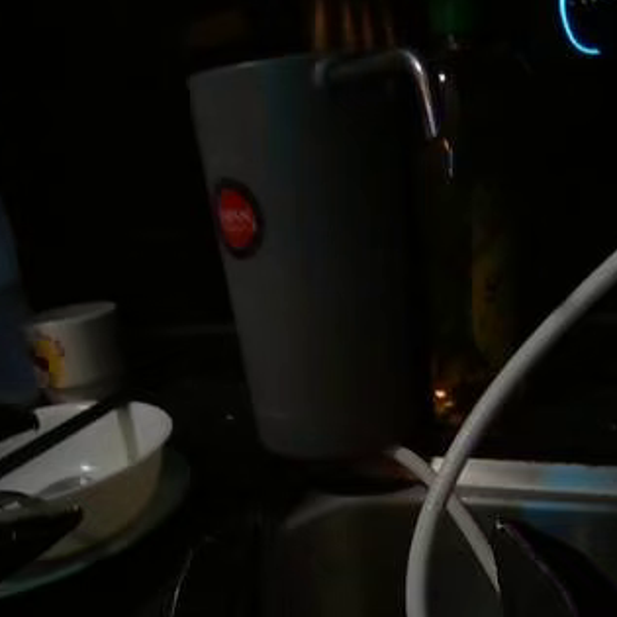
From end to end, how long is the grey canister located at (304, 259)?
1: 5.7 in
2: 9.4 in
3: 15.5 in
2: 9.4 in
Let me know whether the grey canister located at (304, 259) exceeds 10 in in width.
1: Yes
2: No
2: No
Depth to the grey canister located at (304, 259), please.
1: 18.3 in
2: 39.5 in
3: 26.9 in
1: 18.3 in
